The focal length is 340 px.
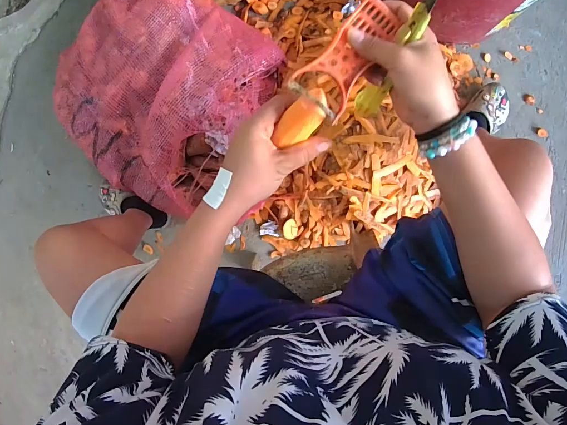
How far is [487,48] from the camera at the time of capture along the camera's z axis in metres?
0.69

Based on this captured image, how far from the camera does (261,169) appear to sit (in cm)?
30.8

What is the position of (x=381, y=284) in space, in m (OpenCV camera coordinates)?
(0.114, 0.084, 0.380)

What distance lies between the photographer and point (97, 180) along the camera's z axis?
841mm

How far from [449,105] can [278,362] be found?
23.5cm

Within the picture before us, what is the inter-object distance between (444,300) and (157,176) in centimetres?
54.3

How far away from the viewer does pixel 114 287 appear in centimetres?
37.4

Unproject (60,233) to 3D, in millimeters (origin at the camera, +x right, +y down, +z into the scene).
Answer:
(-317, 33, 413)

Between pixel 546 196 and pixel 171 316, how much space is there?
0.43 m

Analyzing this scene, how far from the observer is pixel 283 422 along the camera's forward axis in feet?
0.58

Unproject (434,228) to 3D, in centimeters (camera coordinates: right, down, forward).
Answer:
(16.6, 1.8, 35.0)

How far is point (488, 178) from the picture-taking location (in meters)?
0.25

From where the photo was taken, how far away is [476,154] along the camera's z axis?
25.2 cm

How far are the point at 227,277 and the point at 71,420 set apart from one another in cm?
33.1

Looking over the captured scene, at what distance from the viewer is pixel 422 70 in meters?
0.23

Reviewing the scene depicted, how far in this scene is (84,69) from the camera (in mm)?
645
